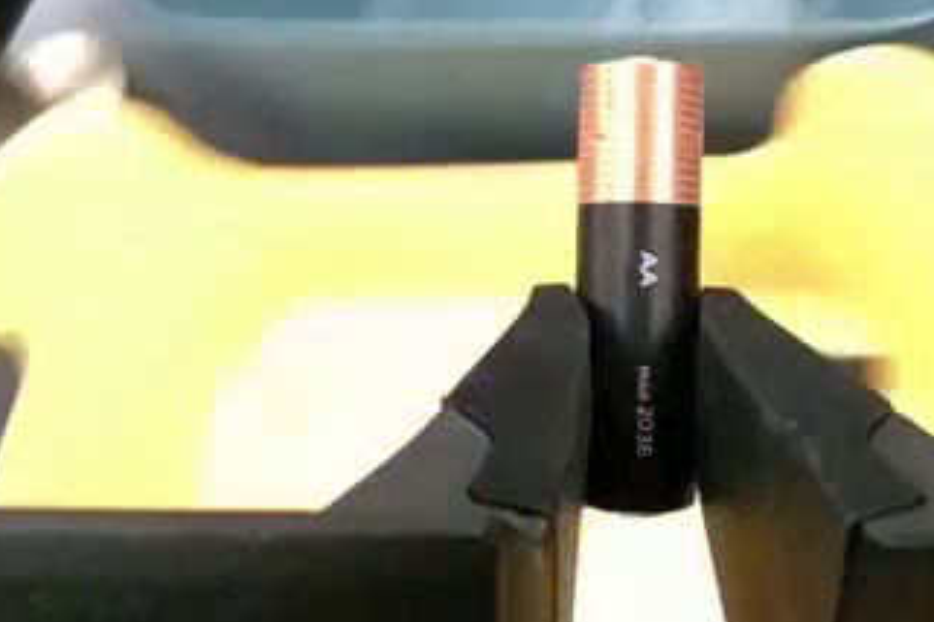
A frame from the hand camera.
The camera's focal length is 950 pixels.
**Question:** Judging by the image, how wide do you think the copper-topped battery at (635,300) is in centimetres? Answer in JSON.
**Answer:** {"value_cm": 1.3}

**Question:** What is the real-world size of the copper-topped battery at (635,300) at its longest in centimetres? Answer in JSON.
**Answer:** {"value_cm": 4.8}

